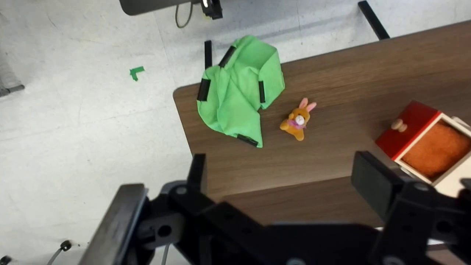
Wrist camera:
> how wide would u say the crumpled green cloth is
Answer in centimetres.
16.4 centimetres
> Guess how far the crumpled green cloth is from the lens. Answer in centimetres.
57.3 centimetres
